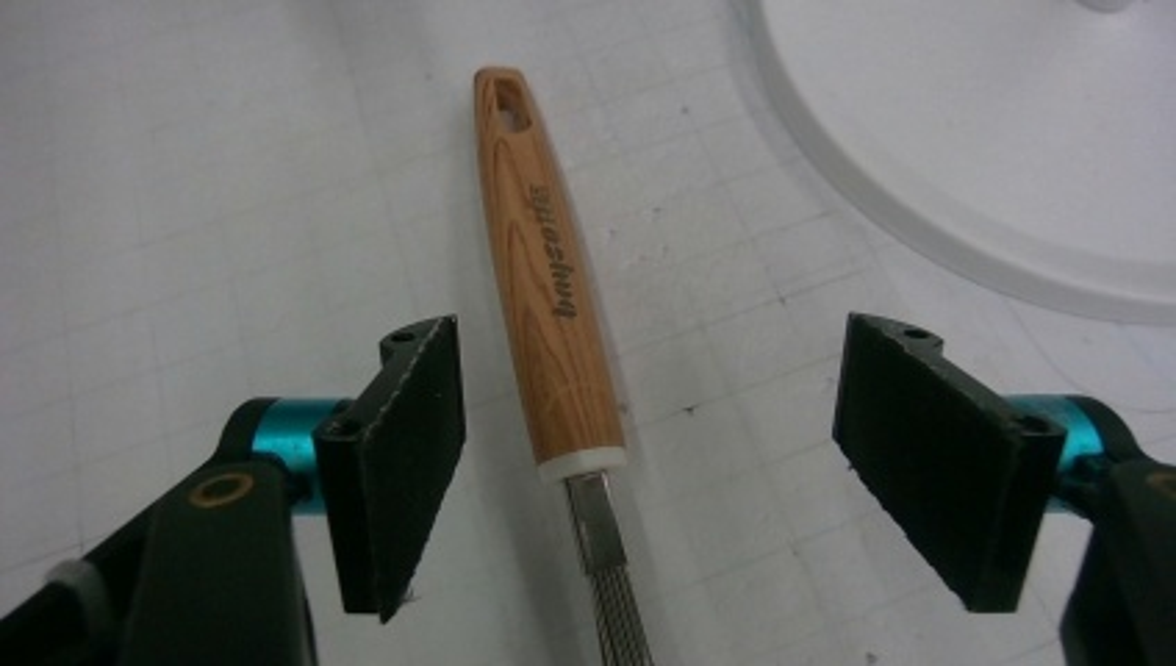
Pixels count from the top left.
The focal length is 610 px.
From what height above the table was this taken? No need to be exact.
~15 centimeters
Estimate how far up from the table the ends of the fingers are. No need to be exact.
~4 centimeters
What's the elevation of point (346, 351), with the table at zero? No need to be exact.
~0 centimeters
